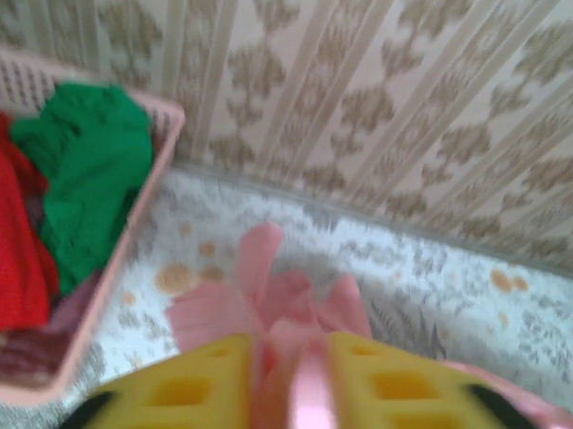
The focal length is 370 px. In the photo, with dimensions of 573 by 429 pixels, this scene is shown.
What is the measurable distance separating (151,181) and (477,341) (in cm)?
47.1

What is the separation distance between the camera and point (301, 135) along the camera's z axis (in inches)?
19.23

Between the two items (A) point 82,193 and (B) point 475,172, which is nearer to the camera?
(A) point 82,193

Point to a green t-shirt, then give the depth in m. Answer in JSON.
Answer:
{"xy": [88, 176], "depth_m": 0.356}

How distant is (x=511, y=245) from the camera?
2.096 ft

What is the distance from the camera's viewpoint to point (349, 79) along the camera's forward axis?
1.370ft

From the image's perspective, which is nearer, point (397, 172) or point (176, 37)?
point (176, 37)

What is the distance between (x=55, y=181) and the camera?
34.9 centimetres

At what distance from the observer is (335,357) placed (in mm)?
78

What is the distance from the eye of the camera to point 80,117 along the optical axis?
0.407 metres

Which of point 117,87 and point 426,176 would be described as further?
point 426,176

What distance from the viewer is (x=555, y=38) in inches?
14.27

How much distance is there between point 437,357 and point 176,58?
0.485 meters

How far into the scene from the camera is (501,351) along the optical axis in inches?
19.93

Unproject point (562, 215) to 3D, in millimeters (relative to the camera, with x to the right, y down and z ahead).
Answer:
(429, 2, 568)

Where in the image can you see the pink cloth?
[263, 299]

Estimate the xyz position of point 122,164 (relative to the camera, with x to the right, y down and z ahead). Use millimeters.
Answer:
(-169, -52, 376)

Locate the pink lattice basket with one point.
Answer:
(119, 260)

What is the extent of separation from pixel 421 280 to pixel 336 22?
364 millimetres

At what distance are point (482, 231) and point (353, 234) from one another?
0.245 m

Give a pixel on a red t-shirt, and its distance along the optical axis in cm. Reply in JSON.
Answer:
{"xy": [8, 243], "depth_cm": 30.4}
